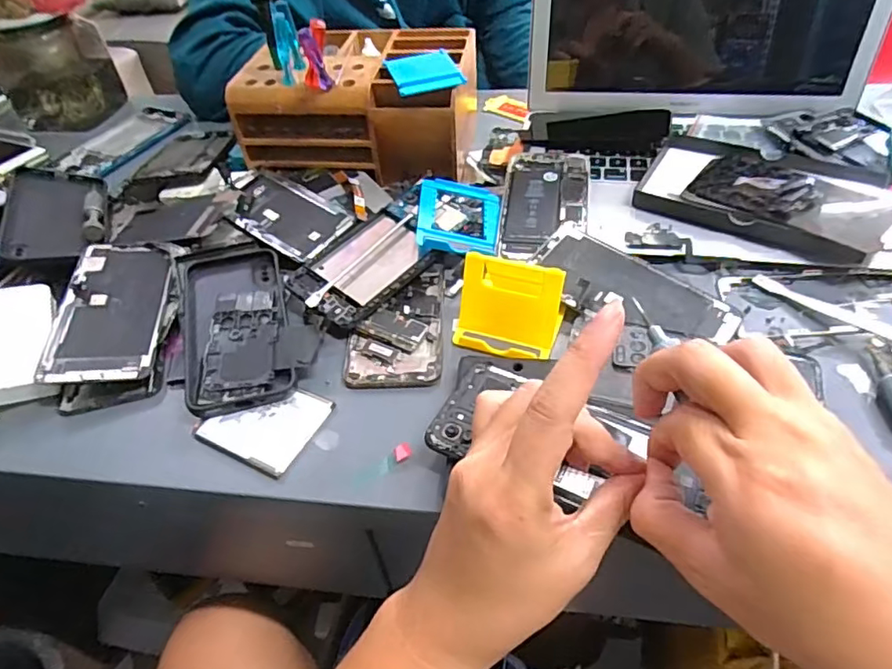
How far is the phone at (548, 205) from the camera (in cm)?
50.7
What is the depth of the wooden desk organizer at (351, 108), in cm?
56.2
